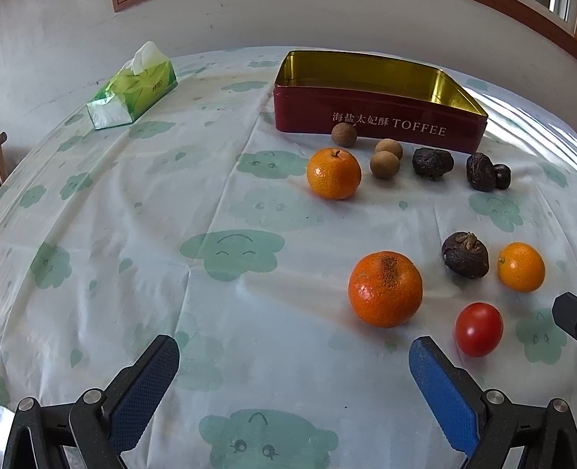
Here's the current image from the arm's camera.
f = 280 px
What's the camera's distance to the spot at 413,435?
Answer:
It's roughly 10.2 centimeters from the lens.
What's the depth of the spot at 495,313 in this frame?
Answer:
Depth: 11.6 centimeters.
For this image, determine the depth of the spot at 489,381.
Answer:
It's about 11.4 centimeters away.
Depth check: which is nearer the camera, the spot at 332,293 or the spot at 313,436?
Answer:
The spot at 313,436 is closest.
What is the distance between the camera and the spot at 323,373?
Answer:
Approximately 12.9 centimeters.
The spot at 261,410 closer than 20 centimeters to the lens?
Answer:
yes
